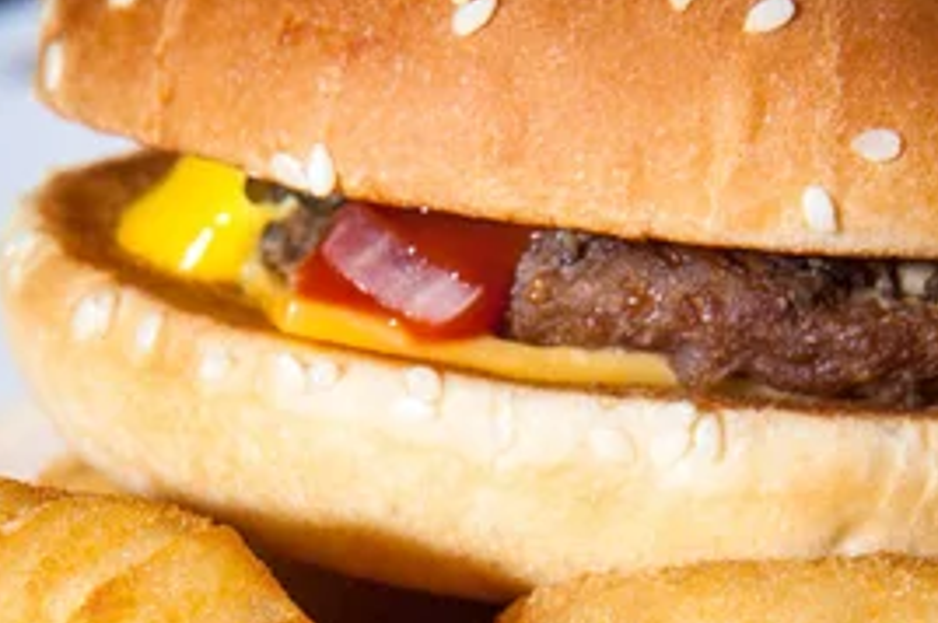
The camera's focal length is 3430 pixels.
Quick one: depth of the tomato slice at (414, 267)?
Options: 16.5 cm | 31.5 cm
31.5 cm
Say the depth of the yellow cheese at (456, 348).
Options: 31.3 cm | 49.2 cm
31.3 cm
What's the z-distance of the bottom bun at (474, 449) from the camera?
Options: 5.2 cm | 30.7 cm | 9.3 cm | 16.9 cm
30.7 cm
